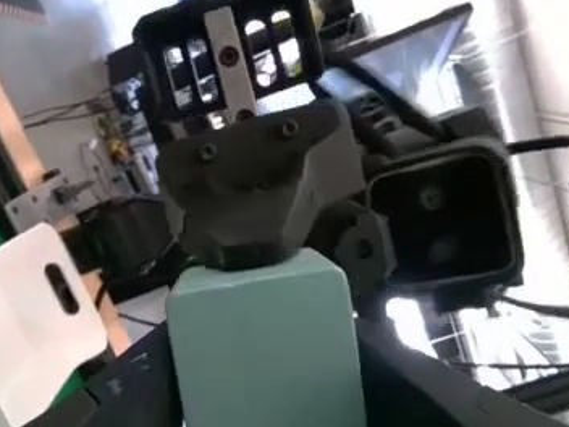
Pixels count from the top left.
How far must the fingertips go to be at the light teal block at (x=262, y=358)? The light teal block at (x=262, y=358) is 0.8in away.
